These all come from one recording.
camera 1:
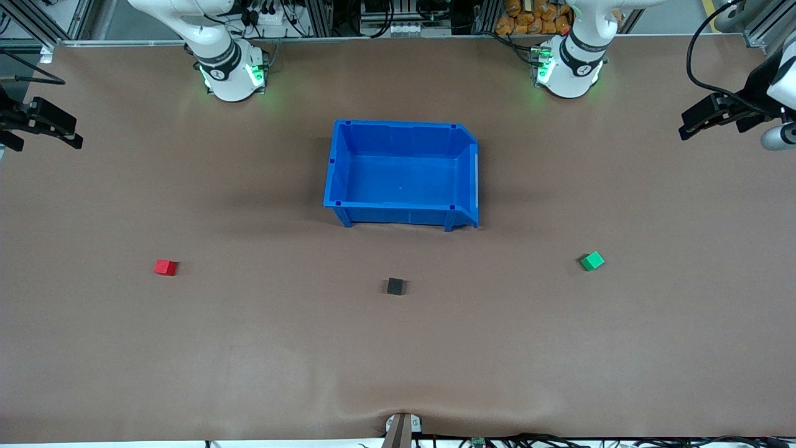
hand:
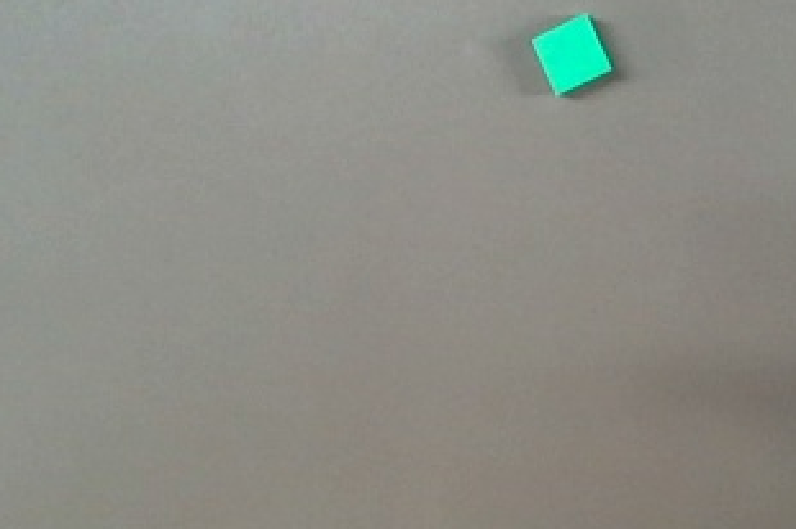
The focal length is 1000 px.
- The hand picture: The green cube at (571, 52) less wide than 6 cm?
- yes
